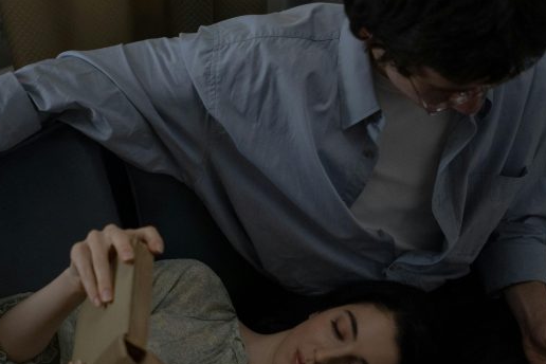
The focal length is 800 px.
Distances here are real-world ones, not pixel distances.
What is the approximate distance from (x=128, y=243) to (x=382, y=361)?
0.51m

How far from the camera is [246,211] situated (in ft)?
4.42

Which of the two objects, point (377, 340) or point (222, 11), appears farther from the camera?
point (222, 11)

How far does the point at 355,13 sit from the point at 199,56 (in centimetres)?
27

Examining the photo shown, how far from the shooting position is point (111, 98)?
1218 millimetres

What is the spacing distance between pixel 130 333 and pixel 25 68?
1.95 feet

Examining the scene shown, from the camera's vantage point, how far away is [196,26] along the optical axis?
1726 millimetres

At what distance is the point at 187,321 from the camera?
131 cm

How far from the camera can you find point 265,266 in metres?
1.43

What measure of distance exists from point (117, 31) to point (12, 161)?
0.53 meters

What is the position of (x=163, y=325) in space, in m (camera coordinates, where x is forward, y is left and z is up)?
(1.29, 0.18, -0.23)

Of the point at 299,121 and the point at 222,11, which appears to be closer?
the point at 299,121

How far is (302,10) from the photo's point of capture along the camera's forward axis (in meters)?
1.34

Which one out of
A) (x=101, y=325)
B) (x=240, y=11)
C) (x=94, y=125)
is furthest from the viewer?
(x=240, y=11)

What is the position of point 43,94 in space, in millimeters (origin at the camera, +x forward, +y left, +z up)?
(1190, 343, 131)

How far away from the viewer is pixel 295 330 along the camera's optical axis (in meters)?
1.29

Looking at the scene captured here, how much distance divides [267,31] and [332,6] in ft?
0.43

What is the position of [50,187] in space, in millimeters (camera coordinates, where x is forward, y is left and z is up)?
(1261, 355, -9)

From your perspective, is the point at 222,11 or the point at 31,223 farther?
the point at 222,11

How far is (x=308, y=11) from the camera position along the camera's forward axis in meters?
1.32

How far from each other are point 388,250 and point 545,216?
307mm

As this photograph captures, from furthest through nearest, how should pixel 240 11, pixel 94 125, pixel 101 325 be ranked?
pixel 240 11 → pixel 94 125 → pixel 101 325

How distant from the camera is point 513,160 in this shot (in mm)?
1428
